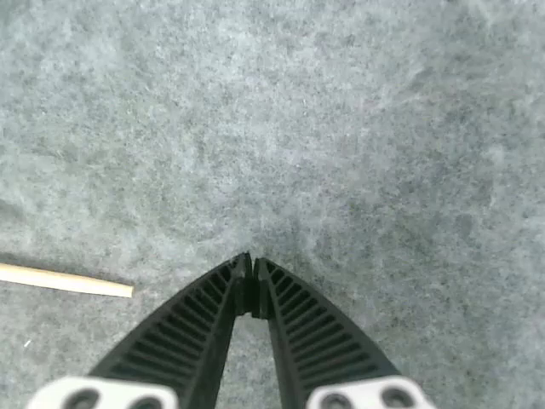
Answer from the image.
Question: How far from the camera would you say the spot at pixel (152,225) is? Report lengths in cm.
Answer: ~14.2 cm

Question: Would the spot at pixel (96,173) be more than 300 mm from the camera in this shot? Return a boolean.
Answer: false

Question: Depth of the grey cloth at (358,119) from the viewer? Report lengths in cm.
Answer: ~14.1 cm

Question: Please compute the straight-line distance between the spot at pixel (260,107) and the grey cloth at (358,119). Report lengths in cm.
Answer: ~3.6 cm

